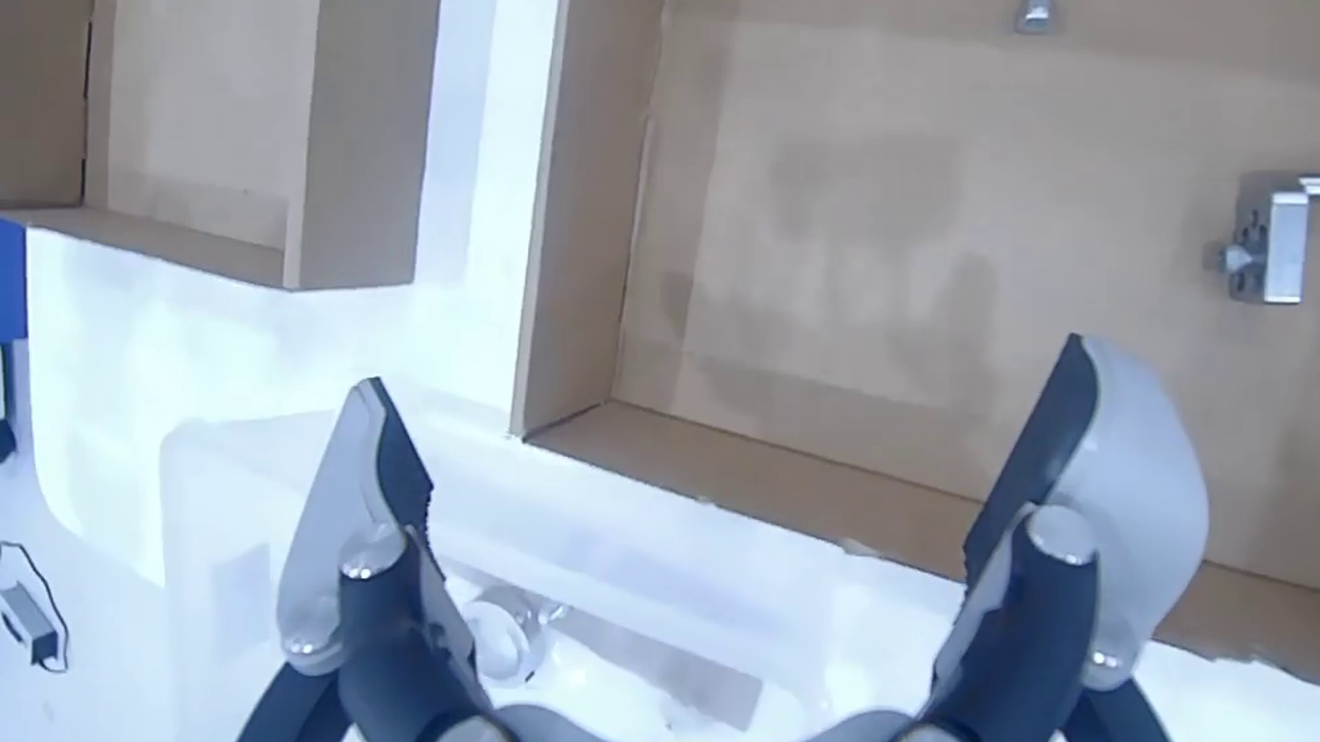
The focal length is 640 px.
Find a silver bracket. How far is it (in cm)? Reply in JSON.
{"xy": [1262, 258], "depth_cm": 19.4}
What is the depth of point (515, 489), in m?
0.327
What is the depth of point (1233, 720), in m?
0.228
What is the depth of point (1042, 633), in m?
0.070
